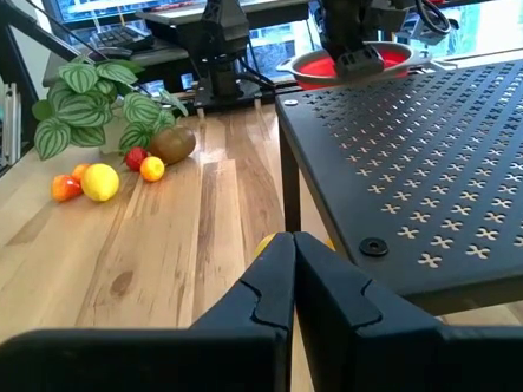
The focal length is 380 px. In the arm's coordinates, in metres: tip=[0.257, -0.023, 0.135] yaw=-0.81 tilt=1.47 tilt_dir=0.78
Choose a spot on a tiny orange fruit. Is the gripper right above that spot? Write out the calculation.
Tiny orange fruit: pixel (152, 165)
Where the gripper would land: (305, 298)
Gap right in the image ≈ -0.180 m
Gap up in the image ≈ 0.380 m
Image right, in the arm's axes = (cos(yaw), sin(yaw)) = (cos(-0.81), sin(-0.81)) = (0.689, -0.724)
Image up, in the arm's axes = (-sin(yaw), cos(yaw)) = (0.724, 0.689)
Move = gap right × image right + gap up × image up = -0.180 × (0.689, -0.724) + 0.380 × (0.724, 0.689) = (0.151, 0.392) m
Goal = tip + move = (0.257, -0.023) + (0.151, 0.392) = (0.408, 0.369) m
Distance to move = √(0.151² + 0.392²) = 0.420 m
Lined up (within 0.02 m)? 0.420 ≥ 0.02, so no
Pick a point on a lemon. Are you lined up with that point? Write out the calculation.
Lemon: pixel (100, 181)
Where the gripper would land: (305, 298)
Gap right in the image ≈ -0.234 m
Gap up in the image ≈ 0.337 m
Image right, in the arm's axes = (cos(yaw), sin(yaw)) = (cos(-0.81), sin(-0.81)) = (0.689, -0.724)
Image up, in the arm's axes = (-sin(yaw), cos(yaw)) = (0.724, 0.689)
Move = gap right × image right + gap up × image up = -0.234 × (0.689, -0.724) + 0.337 × (0.724, 0.689) = (0.083, 0.402) m
Goal = tip + move = (0.257, -0.023) + (0.083, 0.402) = (0.340, 0.379) m
Distance to move = √(0.083² + 0.402²) = 0.410 m
Lined up (within 0.02 m)? 0.410 ≥ 0.02, so no
